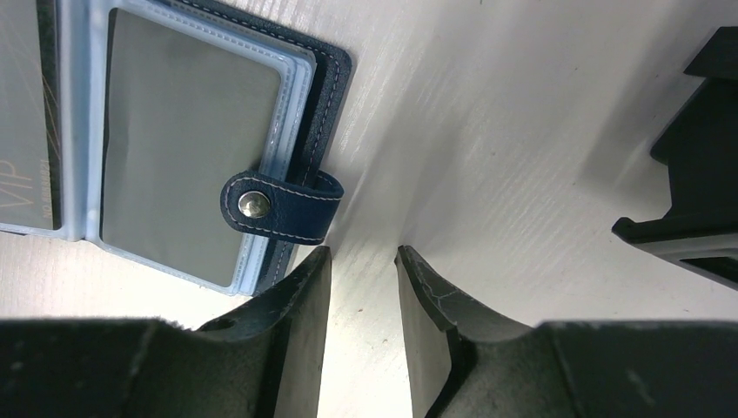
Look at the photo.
the grey card at pixel 191,93 ahead of fingertips along the gripper's pointing direction = 23 mm
the grey card at pixel 191,93 left-right relation to gripper = left
